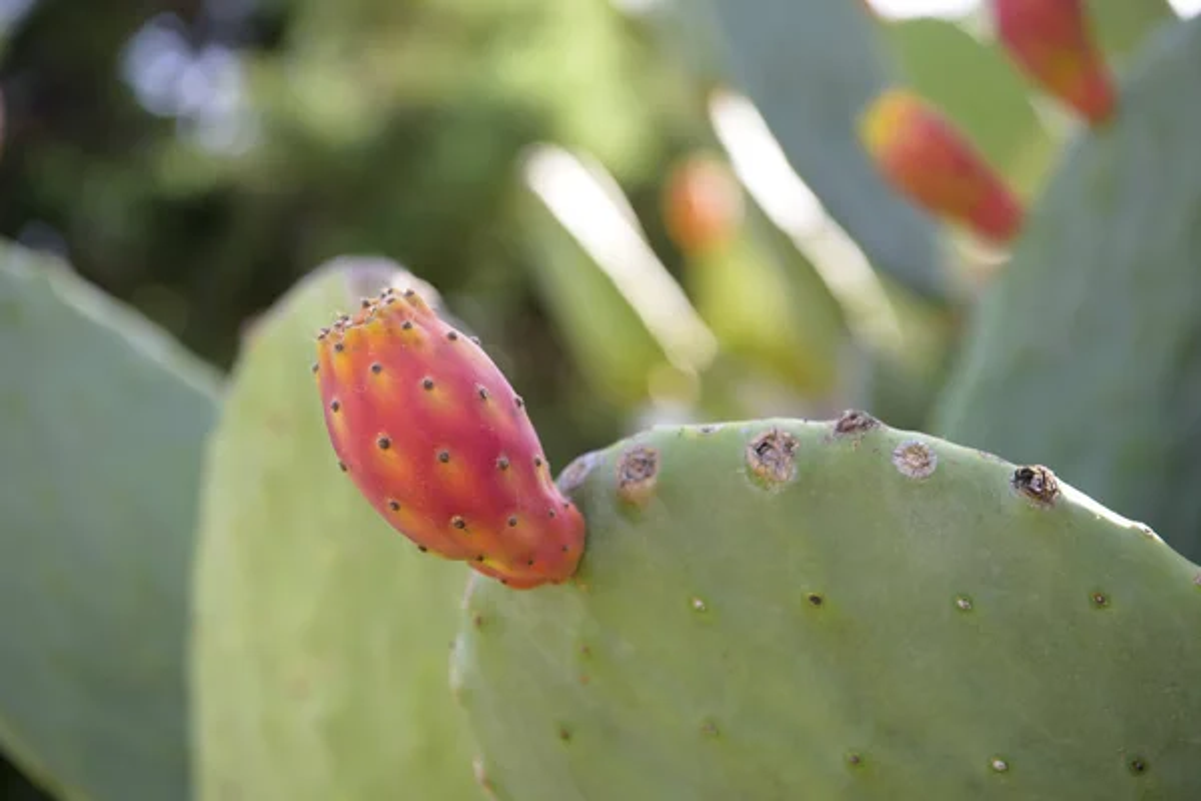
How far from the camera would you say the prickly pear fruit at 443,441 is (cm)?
45.2 cm.

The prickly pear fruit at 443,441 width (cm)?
3.9 cm.

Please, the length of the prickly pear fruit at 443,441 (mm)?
75 mm.

